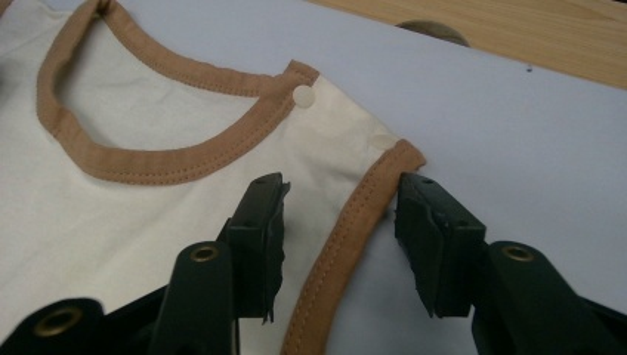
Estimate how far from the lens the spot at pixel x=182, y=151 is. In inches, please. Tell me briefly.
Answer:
Depth: 4.8 in.
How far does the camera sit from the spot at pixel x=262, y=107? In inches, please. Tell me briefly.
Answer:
5.2 in, roughly.
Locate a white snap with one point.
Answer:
x=302, y=96
